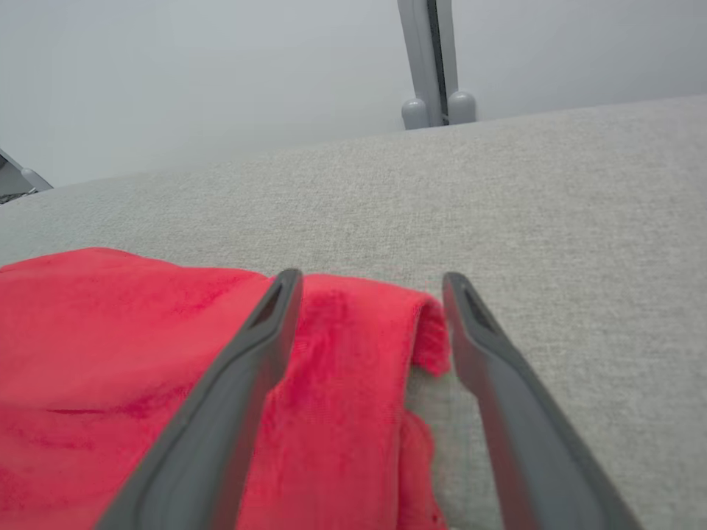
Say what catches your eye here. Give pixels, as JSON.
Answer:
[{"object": "red hem", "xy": [356, 346]}]

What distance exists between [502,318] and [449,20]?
44.9 cm

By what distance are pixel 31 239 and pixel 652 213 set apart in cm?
50.3

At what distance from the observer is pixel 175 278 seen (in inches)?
7.10

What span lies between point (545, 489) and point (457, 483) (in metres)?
0.08

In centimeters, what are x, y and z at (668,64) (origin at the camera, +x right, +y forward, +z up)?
(39.7, 41.4, 25.4)

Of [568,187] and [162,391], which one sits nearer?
[162,391]

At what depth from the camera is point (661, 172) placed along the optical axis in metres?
0.18

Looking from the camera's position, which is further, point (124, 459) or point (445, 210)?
point (445, 210)

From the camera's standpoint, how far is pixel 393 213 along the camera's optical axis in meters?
0.22

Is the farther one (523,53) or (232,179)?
(523,53)

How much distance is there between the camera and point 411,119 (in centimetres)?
55.4

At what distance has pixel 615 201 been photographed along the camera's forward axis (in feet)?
0.59

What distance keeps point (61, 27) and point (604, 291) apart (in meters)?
0.82

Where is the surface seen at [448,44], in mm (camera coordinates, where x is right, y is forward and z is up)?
(128, 470, 297)

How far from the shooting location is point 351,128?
0.60 meters

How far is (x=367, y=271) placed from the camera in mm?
197

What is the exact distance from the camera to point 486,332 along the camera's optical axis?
80 mm
